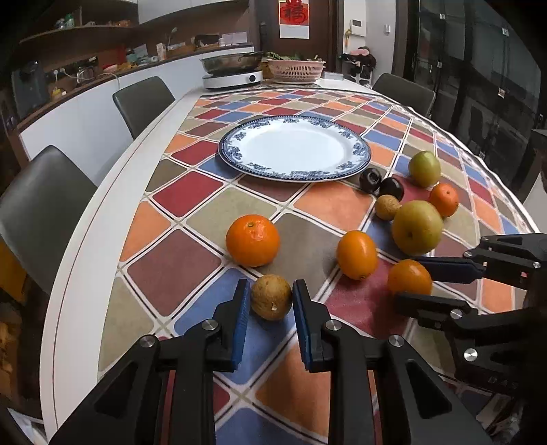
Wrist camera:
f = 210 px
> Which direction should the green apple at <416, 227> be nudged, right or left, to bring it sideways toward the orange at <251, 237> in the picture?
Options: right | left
left
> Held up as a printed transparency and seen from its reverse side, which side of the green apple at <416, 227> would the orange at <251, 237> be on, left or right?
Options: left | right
right
